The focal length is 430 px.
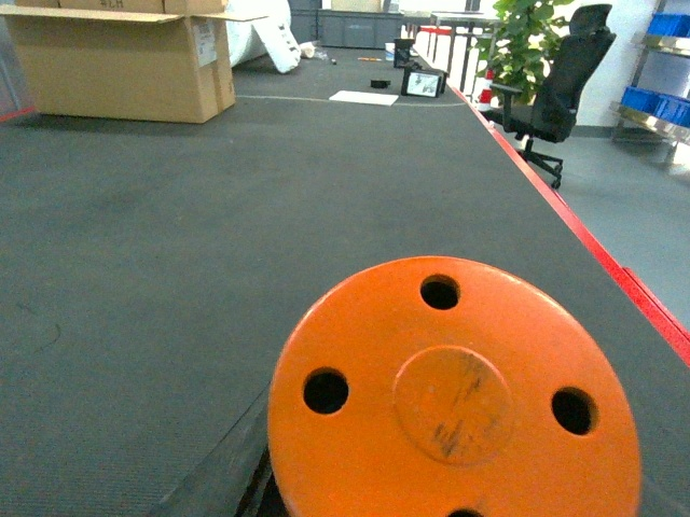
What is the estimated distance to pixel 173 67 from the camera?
104.6 cm

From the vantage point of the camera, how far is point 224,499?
0.067 metres

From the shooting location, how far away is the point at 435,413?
0.231 ft

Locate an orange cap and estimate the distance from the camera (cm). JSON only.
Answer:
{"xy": [452, 394], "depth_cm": 7.2}

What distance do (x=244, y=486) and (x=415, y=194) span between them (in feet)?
2.483

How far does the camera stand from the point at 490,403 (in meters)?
0.071

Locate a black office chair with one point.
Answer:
(555, 93)

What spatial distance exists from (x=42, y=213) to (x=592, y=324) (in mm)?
792

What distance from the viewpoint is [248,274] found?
546 mm

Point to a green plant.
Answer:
(527,44)

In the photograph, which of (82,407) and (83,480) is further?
(82,407)

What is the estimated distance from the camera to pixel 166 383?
0.391 metres

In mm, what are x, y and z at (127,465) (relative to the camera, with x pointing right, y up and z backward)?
(-170, -149, -325)

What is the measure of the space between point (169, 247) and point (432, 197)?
1.487 feet

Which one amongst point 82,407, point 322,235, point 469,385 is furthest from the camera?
point 322,235

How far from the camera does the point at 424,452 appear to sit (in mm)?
68

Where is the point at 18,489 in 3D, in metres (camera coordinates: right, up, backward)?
(-0.237, -0.157, -0.308)

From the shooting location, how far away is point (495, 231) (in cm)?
68.8

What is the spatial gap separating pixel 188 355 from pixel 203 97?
0.886 m

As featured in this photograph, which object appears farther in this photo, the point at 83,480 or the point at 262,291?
the point at 262,291
